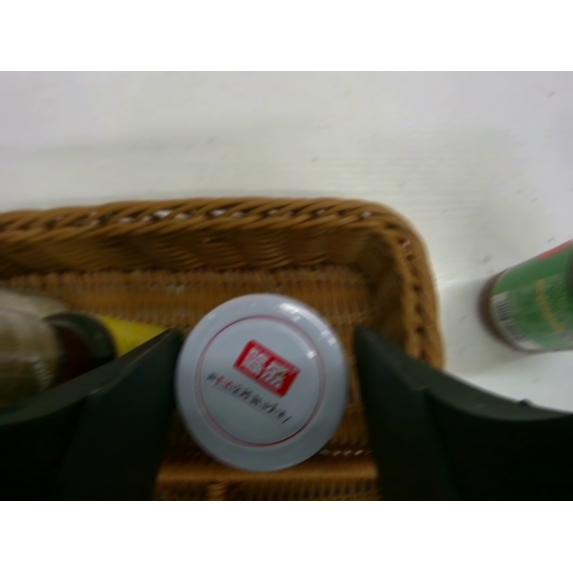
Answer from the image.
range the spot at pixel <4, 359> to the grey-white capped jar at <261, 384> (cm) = 7.6
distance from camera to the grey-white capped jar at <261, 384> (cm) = 13.3
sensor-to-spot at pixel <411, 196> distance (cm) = 25.6
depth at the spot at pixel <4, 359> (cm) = 8.5
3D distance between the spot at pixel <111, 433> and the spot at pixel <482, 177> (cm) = 26.7
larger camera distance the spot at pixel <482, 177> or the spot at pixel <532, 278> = spot at pixel <482, 177>
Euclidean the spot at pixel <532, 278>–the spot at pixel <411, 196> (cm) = 9.7
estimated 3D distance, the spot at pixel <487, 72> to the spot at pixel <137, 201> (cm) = 26.3
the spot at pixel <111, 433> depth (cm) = 8.6
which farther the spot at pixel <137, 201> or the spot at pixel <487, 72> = spot at pixel <487, 72>
